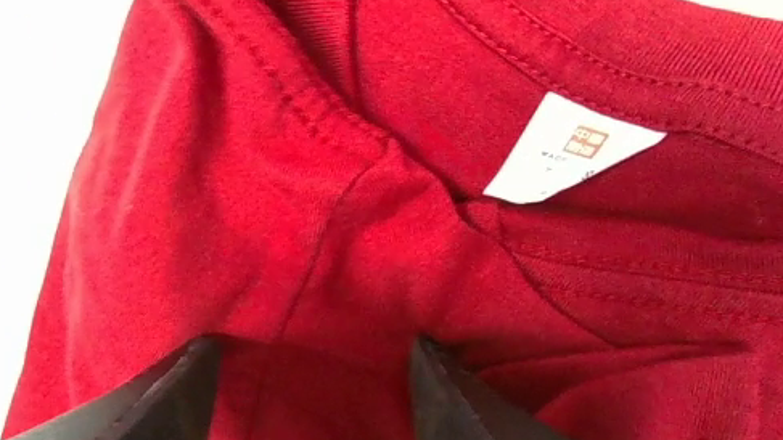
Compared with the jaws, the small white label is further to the right in the image.
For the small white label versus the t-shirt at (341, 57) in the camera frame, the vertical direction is down.
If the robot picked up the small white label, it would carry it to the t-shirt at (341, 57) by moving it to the left in the frame.
